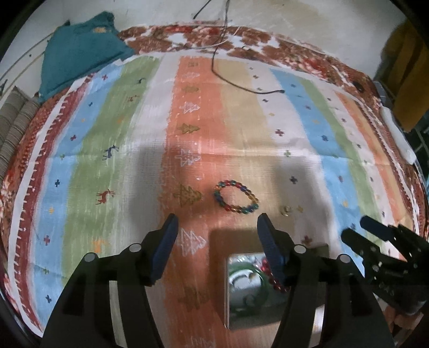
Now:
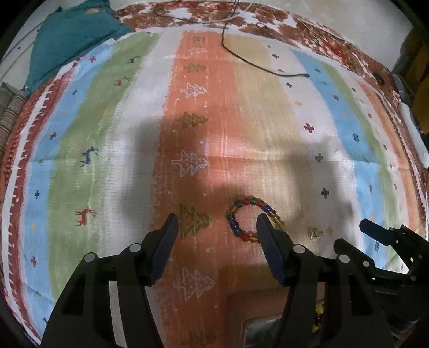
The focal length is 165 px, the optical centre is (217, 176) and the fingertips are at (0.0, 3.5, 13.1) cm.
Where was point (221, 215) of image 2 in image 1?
[210, 193]
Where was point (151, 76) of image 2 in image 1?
[156, 95]
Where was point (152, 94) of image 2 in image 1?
[158, 109]
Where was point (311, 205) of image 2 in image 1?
[281, 188]
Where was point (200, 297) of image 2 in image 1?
[194, 254]
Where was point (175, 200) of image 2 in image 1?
[177, 182]
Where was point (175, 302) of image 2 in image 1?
[174, 257]
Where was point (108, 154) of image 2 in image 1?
[127, 151]
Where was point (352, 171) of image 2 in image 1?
[319, 163]
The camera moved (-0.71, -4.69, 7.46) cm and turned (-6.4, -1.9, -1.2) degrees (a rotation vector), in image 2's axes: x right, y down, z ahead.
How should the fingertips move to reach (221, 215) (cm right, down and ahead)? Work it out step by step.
Match in image 1: (210, 193)
Lens distortion: small
Without the rotation = (210, 193) rotated by (6.4, 1.9, 1.2) degrees = (215, 174)
Parallax in y = 174 - 215 = -41 px
Pixels from centre = 174 - 176 = -2 px
Depth = (focal length * move down - pixels from centre * move ahead) / parallax = (165 * (-4.69) - (-2) * 7.46) / (-41) = (-773.85 - (-14.92)) / (-41) = -758.93 / (-41) = 18.5 cm
Right of the camera = (x - centre x) * depth / focal length = (221 - 217) * 18.5 / 165 = 0.4 cm
Down from the camera = (y - centre y) * depth / focal length = (215 - 176) * 18.5 / 165 = 4.4 cm
From the fingertips = (right, down, depth) - fingertips = (0.4, 4.4, 18.5) - (0.0, 3.5, 13.1) = (0.4, 0.9, 5.4) cm
Would closing now pinch that exact spot? no
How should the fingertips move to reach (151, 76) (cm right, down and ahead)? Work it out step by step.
Match in image 1: (156, 95)
Lens distortion: too large to triangulate
Depth ~ 24.0 cm
Right of the camera ~ -11.9 cm
Down from the camera ~ -18.1 cm
From the fingertips = (right, down, depth) - fingertips = (-11.9, -18.1, 24.0) - (0.0, 3.5, 13.1) = (-11.9, -21.6, 10.9) cm
Would closing now pinch that exact spot? no
